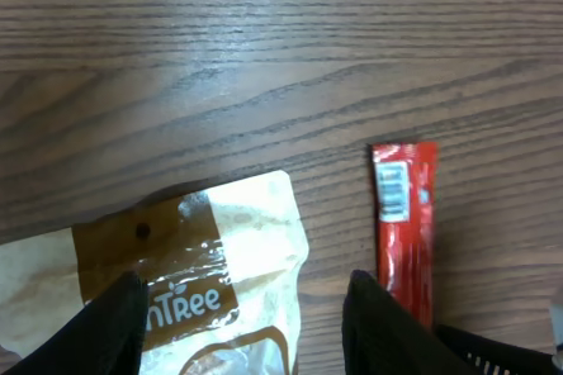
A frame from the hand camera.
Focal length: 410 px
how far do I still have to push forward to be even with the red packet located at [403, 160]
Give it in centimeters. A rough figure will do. 13
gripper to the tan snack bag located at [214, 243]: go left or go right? left
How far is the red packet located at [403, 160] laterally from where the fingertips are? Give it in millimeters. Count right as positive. +90
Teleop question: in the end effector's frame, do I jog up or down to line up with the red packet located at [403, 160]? down
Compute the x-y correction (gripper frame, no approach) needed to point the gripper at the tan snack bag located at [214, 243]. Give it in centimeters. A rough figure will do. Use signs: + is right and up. -1, -6
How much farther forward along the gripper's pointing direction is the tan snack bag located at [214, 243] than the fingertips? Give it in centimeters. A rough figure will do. 9
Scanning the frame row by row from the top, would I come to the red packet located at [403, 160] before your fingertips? yes
